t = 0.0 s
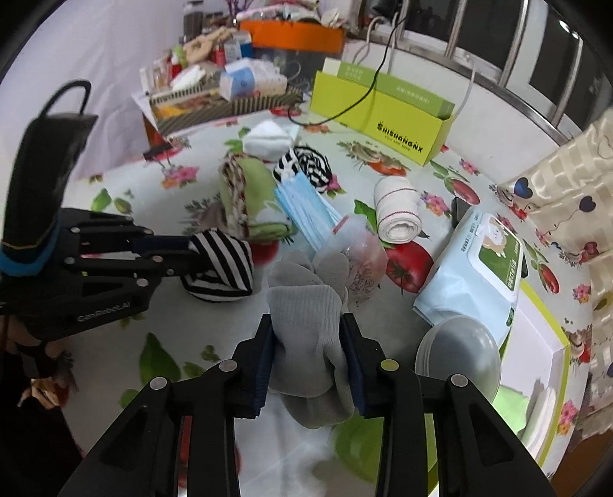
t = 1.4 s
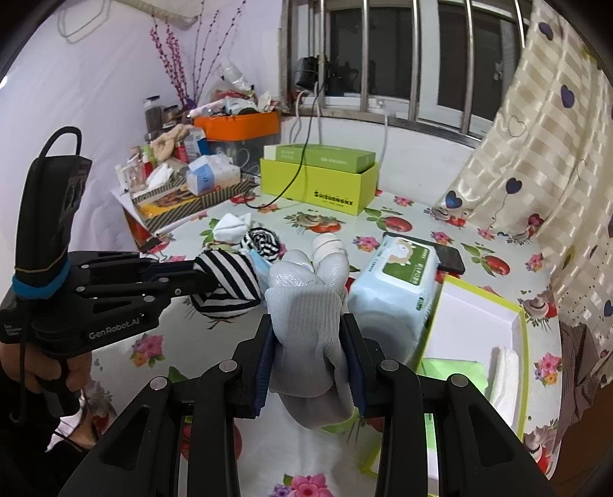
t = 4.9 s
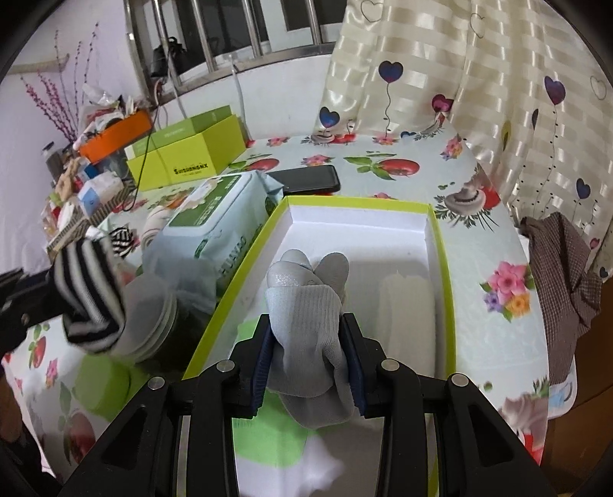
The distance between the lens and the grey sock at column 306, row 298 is 0.10m.
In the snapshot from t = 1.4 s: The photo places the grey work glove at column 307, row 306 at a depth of 0.10m.
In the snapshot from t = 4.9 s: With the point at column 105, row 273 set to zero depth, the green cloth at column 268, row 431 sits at 0.05m.
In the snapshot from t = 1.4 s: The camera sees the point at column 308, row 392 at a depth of 0.10m.
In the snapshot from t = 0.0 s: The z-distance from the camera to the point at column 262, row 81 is 0.41m.
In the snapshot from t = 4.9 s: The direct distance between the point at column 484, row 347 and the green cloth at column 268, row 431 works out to 0.16m.
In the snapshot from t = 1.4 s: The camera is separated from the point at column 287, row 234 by 0.44m.
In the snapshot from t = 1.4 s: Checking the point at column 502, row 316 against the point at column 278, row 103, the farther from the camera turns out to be the point at column 278, row 103.
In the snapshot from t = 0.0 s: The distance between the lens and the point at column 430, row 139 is 0.32m.
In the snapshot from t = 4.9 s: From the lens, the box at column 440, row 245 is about 0.17m away.
